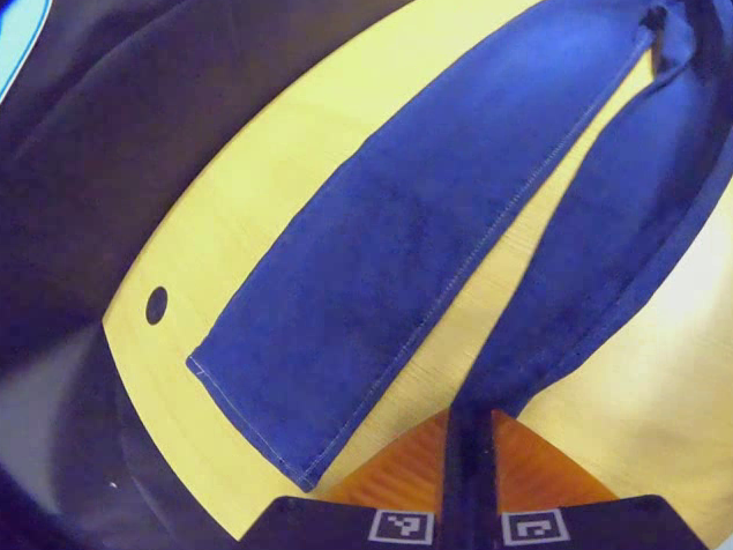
Q1. Please tell me the depth of point (375, 326) as seen from the camera.
A1. 26.2cm

Q2. Quick one: depth of the jeans near (426, 209)?
A2. 28.3cm

Q3. Which of the two, point (359, 64) or point (416, 276), is further from the camera?
A3. point (359, 64)

Q4. Length of the straight line joining point (189, 138) and point (416, 276)?
A4. 36.1cm

Q5. What depth does the camera see point (686, 231) at?
A5. 18.2cm

Q6. Please tell me the depth of point (530, 113) as seen from the camera.
A6. 27.8cm

